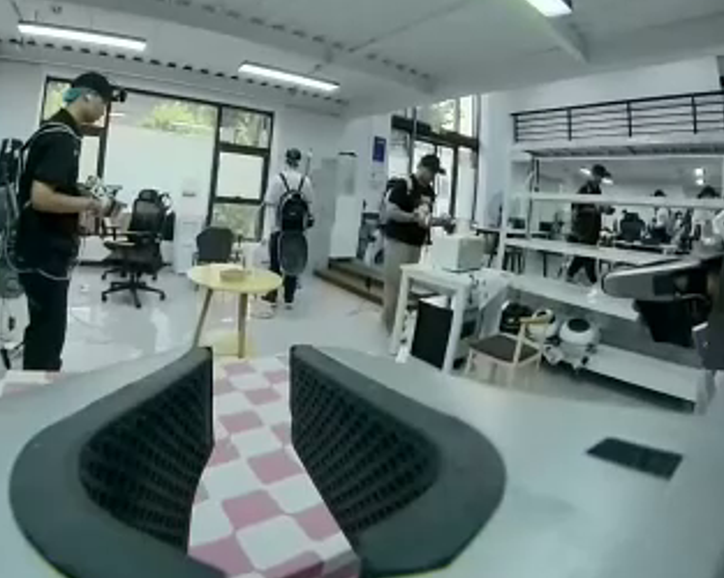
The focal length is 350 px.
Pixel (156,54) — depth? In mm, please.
Estimated at 3162 mm.

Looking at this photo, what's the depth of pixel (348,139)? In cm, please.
About 554.2 cm.

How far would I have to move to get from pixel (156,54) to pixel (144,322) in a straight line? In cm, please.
They're about 337.3 cm apart.

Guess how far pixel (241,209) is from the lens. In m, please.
5.083 m.

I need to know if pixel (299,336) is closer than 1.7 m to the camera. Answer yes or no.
no

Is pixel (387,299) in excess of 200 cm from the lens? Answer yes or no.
yes

